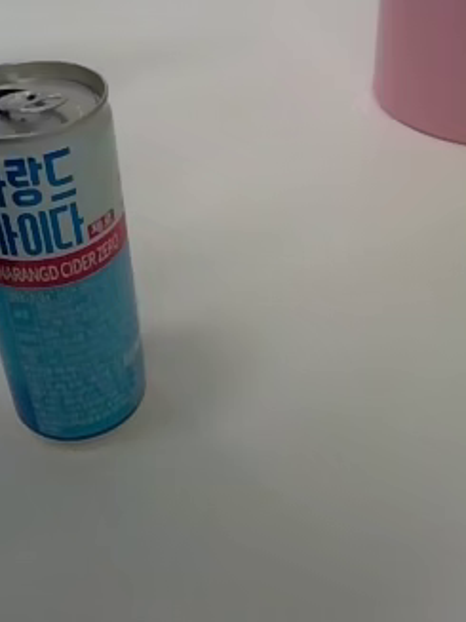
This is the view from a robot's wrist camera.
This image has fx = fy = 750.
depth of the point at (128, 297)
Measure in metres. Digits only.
0.259

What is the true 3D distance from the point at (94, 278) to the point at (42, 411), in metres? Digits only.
0.062

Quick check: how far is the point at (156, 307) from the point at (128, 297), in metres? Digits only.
0.082

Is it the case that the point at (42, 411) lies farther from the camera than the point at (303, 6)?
no

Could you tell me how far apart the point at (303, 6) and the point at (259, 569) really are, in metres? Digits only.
0.525

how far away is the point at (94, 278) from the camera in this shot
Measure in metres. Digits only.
0.237

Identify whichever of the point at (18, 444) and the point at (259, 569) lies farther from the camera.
point at (18, 444)

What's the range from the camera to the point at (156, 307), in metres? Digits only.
0.342

